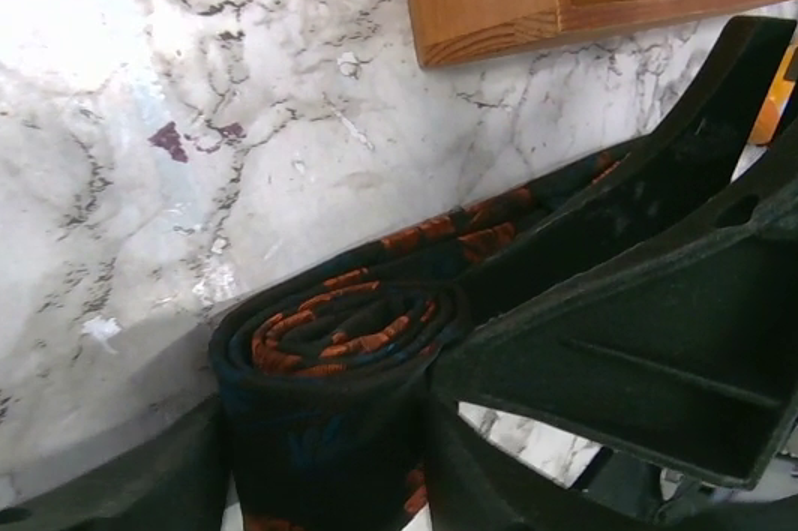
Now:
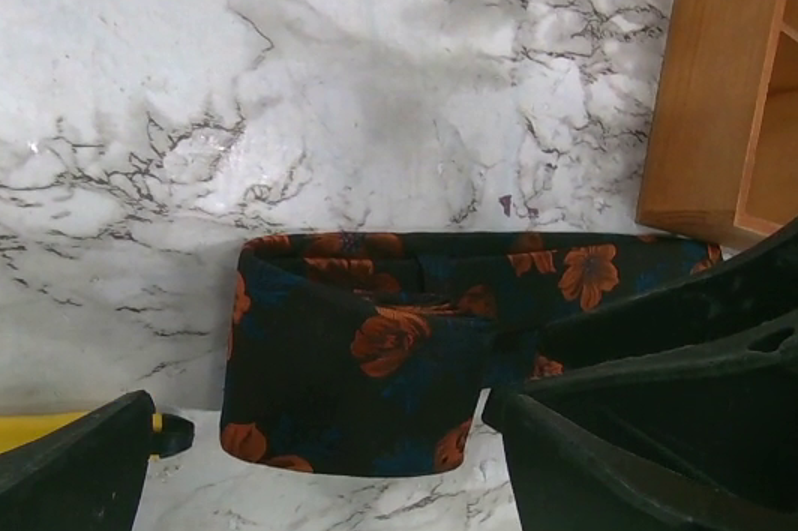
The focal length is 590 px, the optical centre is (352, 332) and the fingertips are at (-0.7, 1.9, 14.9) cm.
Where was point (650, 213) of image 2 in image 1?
[435, 48]
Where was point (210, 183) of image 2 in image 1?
out of view
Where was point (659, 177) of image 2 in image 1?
out of view
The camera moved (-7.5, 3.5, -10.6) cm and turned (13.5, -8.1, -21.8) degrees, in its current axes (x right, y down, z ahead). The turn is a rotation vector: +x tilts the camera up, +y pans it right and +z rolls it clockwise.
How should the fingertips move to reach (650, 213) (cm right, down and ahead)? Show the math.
Same point in image 1: (435, 48)
Lens distortion: small
Without the rotation = (435, 48) rotated by (-13.5, 8.1, 21.8) degrees = (584, 257)
Disparity in x = 584 - 650 = -66 px
Pixels from centre = 584 - 352 = 232 px
Depth = (focal length * move right - pixels from centre * move ahead) / disparity = (590 * (-7.5) - 232 * (-10.6)) / (-66) = (-4425 - (-2459.2)) / (-66) = -1965.8 / (-66) = 29.8 cm
Right of the camera = (x - centre x) * depth / focal length = (650 - 352) * 29.8 / 590 = 15.1 cm
Down from the camera = (y - centre y) * depth / focal length = (213 - 332) * 29.8 / 590 = -6.0 cm
From the fingertips = (right, down, depth) - fingertips = (15.1, -6.0, 29.8) - (-0.7, 1.9, 14.9) = (15.8, -7.9, 14.9) cm
Between the fingers? no
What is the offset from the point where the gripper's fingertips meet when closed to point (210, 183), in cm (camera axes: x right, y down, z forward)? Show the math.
Same point in image 1: out of view, so can't triangulate
Depth by eye ≈ 18.6 cm
Right of the camera = (x - centre x) * depth / focal length = (210 - 352) * 18.6 / 590 = -4.5 cm
Down from the camera = (y - centre y) * depth / focal length = (183 - 332) * 18.6 / 590 = -4.7 cm
From the fingertips = (right, down, depth) - fingertips = (-4.5, -4.7, 18.6) - (-0.7, 1.9, 14.9) = (-3.8, -6.6, 3.7) cm
Between the fingers? no
